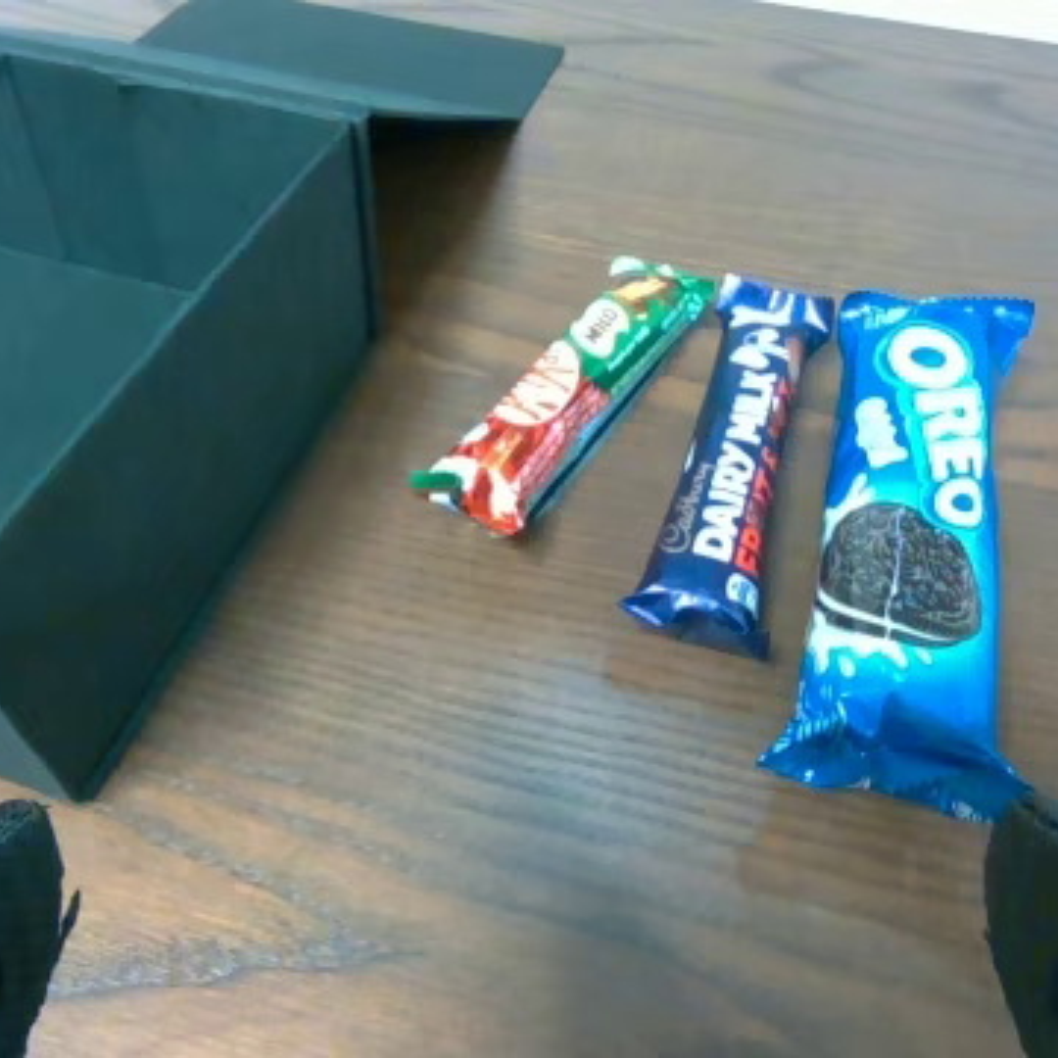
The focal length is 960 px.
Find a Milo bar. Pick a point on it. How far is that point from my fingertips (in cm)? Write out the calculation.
Where the fingertips would meet: at (506, 875), depth ~ 9.5 cm
Milo bar: at (506, 468), depth ~ 26.1 cm
Forward = object depth - fingertip depth = 26.1 - 9.5 = 16.6 cm
Right of the fingertips ~ 0.0 cm
Down from the fingertips ~ -5.0 cm
Straight-line distance = sqrt(forward**2 + right**2 + down**2) = sqrt(16.6**2 + 0.0**2 + (-5.0)**2) = 17.3 cm
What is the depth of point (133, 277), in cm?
33.8
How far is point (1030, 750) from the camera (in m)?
0.239
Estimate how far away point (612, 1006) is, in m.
0.198
